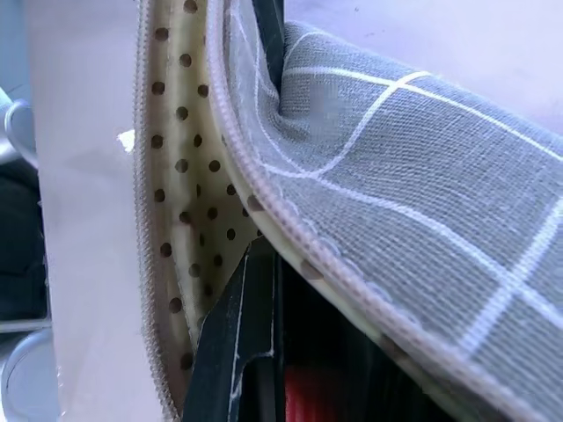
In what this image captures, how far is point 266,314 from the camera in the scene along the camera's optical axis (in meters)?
0.060

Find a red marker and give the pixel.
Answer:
(303, 400)

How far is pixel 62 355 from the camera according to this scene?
0.496ft

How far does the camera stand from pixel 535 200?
6.2 centimetres

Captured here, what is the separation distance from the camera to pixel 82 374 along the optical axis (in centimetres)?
14.8

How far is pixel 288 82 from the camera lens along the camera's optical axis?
10.3 centimetres

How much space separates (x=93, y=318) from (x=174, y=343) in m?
0.099

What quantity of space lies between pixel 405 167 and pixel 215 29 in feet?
0.146

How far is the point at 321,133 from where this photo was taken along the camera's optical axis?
0.082m

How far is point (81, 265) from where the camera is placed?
0.532ft

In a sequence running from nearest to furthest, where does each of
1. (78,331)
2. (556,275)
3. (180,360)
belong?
(556,275) → (180,360) → (78,331)

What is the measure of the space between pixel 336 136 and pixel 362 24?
0.416ft

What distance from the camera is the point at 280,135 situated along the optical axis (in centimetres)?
8.1

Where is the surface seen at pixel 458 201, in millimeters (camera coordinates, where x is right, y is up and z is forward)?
(32, 2, 61)

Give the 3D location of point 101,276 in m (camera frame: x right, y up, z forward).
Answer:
(-0.081, -0.030, 0.159)

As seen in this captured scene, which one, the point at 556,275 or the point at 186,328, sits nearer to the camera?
the point at 556,275

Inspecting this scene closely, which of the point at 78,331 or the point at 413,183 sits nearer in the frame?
the point at 413,183

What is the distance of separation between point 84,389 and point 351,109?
15.5 centimetres
